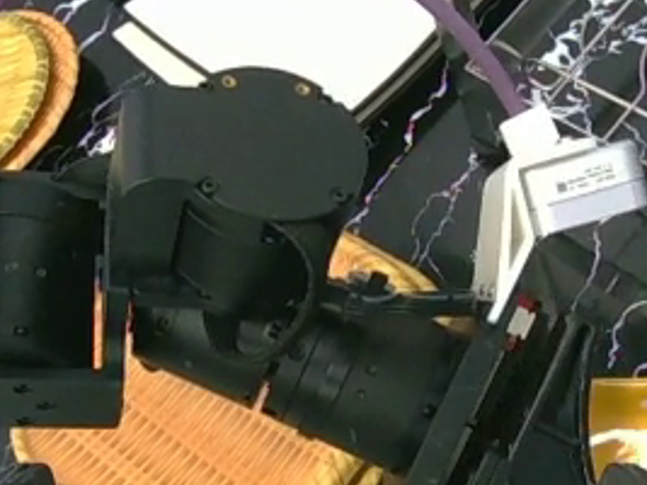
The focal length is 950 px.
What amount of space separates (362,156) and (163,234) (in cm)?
6.0

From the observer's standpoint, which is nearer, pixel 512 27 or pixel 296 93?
pixel 296 93

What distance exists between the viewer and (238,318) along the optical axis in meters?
0.29

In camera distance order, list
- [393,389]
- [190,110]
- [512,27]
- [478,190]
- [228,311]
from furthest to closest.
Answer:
[512,27] → [478,190] → [393,389] → [228,311] → [190,110]

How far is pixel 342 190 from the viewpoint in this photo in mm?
264

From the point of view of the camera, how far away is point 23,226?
0.955 ft

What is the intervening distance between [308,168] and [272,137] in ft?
0.04

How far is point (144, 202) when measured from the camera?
0.26 m

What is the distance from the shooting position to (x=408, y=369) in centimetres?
31.4

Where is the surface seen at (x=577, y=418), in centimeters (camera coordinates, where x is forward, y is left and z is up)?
(29.5, -8.0, -5.5)

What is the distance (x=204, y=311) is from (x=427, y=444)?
84 millimetres

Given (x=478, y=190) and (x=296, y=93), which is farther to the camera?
(x=478, y=190)

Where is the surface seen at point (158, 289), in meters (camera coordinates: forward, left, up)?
(0.284, 0.049, -0.015)

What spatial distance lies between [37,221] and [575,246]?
29.5cm

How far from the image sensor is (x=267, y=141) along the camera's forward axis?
0.874 ft

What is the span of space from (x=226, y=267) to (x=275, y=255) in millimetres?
15

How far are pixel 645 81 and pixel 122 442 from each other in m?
0.34

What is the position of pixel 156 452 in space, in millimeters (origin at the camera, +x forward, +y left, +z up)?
(484, 87, -109)

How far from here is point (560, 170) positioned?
1.038 ft

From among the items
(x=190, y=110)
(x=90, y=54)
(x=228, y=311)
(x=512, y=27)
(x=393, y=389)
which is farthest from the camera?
(x=90, y=54)

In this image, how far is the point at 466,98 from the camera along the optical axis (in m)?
0.53

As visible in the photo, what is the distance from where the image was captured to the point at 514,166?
1.053 ft

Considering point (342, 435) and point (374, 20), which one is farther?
point (374, 20)
